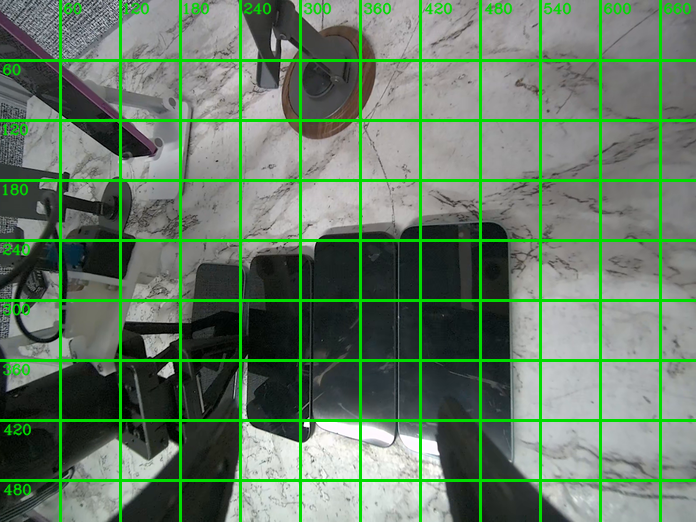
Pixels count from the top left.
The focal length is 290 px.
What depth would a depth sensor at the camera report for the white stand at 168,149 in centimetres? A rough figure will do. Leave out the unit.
34
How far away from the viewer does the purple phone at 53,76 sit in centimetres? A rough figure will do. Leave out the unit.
23
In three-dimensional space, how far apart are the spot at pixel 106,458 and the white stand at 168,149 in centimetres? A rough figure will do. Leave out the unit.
38
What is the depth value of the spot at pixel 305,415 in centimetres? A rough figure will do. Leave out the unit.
24
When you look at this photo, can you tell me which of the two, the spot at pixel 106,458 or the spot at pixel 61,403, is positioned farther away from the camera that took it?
spot at pixel 106,458
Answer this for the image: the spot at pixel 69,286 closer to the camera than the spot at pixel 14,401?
No
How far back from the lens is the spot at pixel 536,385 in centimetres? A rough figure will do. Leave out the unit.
18
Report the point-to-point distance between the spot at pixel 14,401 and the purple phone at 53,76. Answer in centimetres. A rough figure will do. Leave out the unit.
24
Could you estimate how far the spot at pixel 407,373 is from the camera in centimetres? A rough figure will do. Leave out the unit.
21
